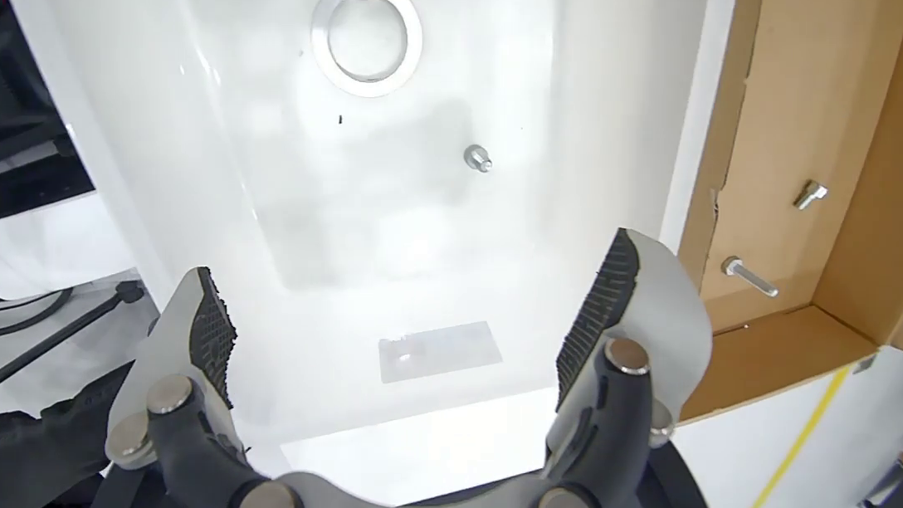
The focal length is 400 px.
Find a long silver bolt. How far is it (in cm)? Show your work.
Position in the image: (749, 275)
Edge pixels: (724, 260), (771, 297)
Apparent size = sqrt((771 - 724)^2 + (297 - 260)^2) = 60 px
True size ≈ 4.0 cm
Distance = focal length * true size / apparent size = 400 * 4.0 / 60 = 26.7 cm
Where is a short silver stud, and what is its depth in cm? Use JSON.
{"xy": [477, 157], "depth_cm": 21.6}
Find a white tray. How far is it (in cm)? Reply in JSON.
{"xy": [574, 30], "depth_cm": 19.8}
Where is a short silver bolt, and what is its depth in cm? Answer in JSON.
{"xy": [811, 192], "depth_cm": 26.9}
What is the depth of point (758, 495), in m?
2.370
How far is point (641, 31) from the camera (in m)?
0.202
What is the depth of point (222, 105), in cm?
19.4
